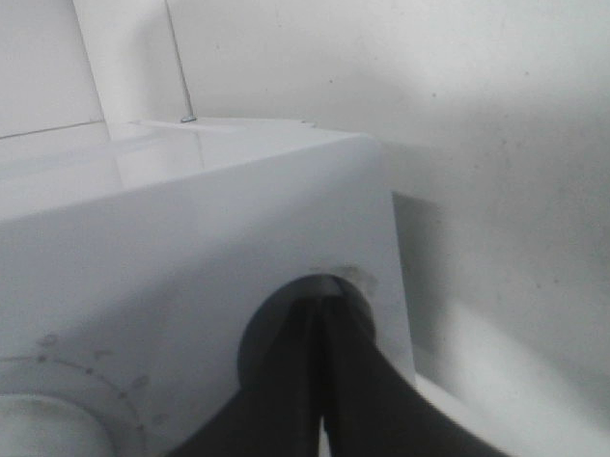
From the viewpoint of this photo, point [112, 283] is 8.8cm away.
The actual distance between point [328, 373] and point [607, 248] is close to 5.6cm.
As far as I can tell, point [607, 248] is 8.9cm from the camera.
